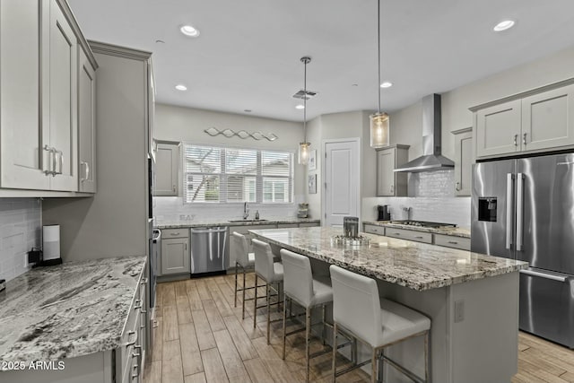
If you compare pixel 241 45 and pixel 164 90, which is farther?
pixel 164 90

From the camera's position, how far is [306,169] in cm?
625

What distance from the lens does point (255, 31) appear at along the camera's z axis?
278cm

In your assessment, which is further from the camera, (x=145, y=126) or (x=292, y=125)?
(x=292, y=125)

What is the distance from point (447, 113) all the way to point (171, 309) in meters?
4.77

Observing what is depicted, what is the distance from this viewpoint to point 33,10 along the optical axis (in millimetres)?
1118

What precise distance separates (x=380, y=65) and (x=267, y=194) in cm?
329

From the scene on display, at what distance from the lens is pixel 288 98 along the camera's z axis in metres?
4.64

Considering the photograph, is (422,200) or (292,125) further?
(292,125)

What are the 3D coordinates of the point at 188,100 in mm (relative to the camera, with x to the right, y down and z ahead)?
(-1643, -1531, 4742)

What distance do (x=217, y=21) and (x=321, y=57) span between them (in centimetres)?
126

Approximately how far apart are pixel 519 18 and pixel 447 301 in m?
2.63

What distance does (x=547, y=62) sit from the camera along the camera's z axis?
318 centimetres

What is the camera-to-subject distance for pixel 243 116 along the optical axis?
5.62 meters

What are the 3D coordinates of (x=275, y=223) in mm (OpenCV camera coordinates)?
(-207, 596, 5234)

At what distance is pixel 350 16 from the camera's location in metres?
2.54

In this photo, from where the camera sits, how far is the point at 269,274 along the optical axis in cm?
266

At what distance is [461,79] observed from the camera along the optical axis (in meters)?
3.89

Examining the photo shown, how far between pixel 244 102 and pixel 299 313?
11.4ft

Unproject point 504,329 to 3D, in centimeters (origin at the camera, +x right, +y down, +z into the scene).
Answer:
(139, 88, 181)

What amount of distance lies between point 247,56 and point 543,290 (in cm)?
385

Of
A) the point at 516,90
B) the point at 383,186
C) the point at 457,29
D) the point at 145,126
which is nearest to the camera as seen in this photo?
the point at 145,126

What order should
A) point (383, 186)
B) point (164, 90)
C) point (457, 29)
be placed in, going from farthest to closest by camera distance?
point (383, 186), point (164, 90), point (457, 29)
